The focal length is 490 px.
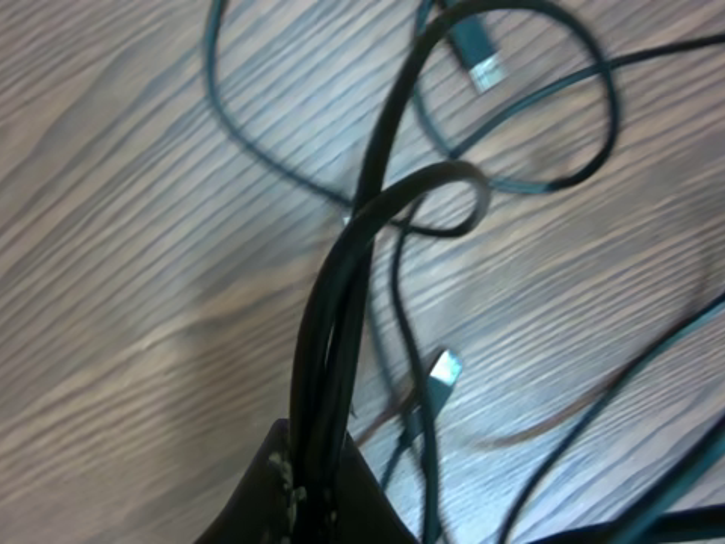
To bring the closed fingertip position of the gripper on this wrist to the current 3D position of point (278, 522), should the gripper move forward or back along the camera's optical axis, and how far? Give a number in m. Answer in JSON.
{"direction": "back", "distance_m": 0.036}

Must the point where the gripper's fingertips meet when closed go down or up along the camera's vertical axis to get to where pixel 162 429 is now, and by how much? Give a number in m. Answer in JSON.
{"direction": "down", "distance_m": 0.045}

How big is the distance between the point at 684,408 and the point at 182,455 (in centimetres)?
25.3

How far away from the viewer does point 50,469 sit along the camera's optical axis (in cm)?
23.2

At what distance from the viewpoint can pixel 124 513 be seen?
0.237 meters

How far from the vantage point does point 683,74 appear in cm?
24.3

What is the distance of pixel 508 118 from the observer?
0.779 feet

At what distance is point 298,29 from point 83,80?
0.338 ft

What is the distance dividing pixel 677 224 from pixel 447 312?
0.389 feet

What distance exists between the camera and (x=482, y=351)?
0.246m

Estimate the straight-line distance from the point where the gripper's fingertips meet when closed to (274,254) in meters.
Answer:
0.148

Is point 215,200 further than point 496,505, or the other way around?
point 496,505

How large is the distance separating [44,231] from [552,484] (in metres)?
0.280

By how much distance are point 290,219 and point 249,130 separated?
0.150 feet

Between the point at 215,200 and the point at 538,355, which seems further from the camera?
the point at 538,355

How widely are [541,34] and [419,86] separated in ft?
0.203

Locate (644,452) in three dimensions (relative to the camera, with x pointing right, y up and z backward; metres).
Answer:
(0.141, -0.091, -0.259)

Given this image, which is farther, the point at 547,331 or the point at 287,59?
the point at 547,331

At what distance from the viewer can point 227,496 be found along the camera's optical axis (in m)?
0.241

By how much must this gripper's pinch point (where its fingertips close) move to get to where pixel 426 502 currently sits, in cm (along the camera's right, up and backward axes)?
(4.1, -8.3, -15.6)

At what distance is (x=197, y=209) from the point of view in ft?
0.746

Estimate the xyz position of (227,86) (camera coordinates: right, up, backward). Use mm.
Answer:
(-63, 86, -224)

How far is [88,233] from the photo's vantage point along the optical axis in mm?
224

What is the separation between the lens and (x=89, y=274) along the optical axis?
225mm

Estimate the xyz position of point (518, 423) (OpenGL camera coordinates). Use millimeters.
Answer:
(77, -76, -251)
